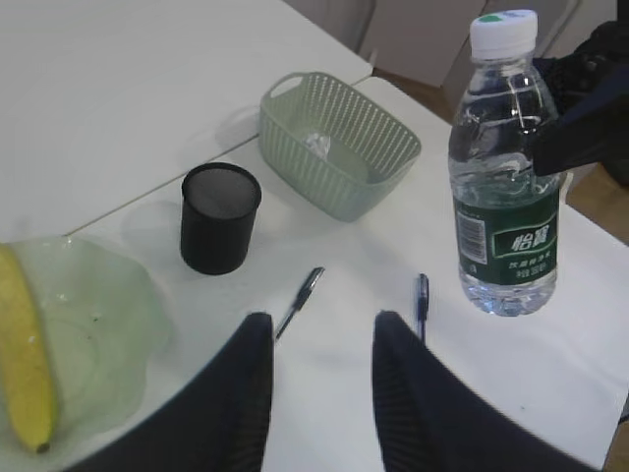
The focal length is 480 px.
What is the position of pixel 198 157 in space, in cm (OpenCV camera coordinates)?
(-16.2, -8.6, 66.7)

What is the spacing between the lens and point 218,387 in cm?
8.4

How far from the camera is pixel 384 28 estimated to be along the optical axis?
1946mm

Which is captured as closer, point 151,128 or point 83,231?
point 83,231

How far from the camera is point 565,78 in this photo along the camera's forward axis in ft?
1.036

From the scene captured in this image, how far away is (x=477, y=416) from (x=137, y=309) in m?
0.454

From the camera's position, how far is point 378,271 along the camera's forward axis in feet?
2.032

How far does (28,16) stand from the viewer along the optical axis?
76.4 centimetres

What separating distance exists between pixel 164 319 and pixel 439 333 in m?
0.318

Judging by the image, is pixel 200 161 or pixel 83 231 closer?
pixel 83 231

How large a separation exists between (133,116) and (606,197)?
2044mm

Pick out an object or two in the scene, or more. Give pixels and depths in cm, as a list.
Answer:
- plate (99,306): 49.0 cm

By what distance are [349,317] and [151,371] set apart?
222mm

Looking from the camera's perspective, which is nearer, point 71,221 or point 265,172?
point 71,221

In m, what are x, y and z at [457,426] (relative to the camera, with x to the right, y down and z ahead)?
(0.021, 0.030, 0.071)

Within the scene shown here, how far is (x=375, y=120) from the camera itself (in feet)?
2.293

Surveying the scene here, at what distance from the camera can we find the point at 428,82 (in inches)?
79.74

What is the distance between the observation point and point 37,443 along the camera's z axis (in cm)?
38.2
